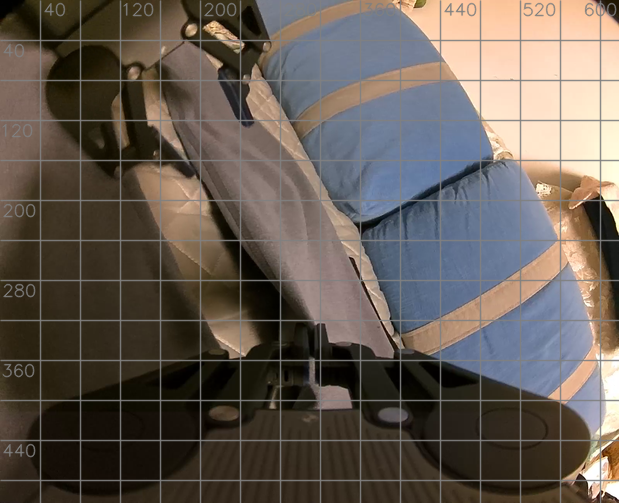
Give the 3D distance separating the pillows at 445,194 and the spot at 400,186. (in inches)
3 inches
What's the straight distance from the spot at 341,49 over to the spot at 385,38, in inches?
3 inches
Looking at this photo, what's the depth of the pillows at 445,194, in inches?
15 inches
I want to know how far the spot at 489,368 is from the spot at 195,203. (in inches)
17 inches
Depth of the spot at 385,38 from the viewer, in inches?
15 inches
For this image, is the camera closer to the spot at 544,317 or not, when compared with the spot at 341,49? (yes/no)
yes
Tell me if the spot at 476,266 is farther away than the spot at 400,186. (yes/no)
no
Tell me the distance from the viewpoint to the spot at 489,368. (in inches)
13 inches
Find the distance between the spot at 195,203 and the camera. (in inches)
8 inches
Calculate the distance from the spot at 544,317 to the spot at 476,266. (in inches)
6 inches
